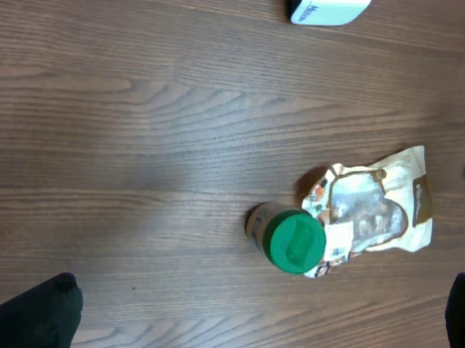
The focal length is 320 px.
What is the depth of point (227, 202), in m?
0.402
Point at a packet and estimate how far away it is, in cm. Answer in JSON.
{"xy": [368, 202], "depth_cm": 45.4}
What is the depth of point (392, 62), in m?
0.456
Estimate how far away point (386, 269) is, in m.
0.482
